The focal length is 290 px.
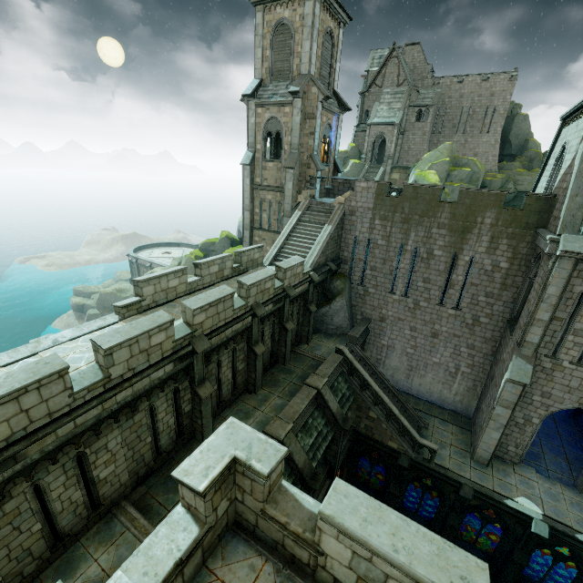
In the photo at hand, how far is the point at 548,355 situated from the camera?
14344 mm

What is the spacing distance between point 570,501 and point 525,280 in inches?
458

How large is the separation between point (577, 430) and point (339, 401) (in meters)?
17.1

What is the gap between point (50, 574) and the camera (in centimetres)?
793

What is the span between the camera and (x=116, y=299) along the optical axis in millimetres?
44406

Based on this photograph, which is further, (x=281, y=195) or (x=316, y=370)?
(x=281, y=195)

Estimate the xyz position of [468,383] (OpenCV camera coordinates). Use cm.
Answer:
(1186, 613, 1952)

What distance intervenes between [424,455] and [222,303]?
1493 centimetres

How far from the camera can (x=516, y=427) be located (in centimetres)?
1614

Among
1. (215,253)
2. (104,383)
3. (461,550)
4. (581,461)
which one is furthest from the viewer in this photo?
(215,253)

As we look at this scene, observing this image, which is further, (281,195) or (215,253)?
(215,253)

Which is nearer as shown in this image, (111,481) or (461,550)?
(461,550)

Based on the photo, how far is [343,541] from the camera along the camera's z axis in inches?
152

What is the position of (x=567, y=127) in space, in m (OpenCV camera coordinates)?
(15.92, -9.50, 16.84)

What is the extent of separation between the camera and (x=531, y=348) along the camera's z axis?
559 inches

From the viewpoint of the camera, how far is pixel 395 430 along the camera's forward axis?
1702 cm

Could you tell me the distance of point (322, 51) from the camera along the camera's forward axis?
69.6 ft

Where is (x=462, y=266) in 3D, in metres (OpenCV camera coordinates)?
(10.63, -1.56, 18.14)

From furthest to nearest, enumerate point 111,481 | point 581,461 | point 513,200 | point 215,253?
point 513,200
point 215,253
point 581,461
point 111,481

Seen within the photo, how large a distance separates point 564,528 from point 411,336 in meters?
11.5

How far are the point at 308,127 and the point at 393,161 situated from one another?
30.7m

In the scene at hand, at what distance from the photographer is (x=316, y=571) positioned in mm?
4410

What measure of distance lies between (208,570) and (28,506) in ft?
19.6
